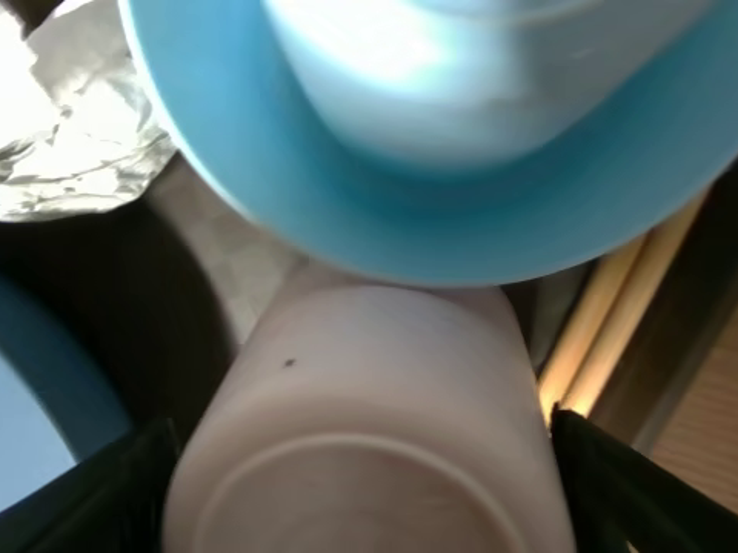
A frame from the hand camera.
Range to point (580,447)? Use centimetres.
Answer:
Approximately 8.0 centimetres.
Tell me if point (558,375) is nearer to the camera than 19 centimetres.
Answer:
yes
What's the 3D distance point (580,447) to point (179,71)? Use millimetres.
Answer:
Roughly 98 millimetres.
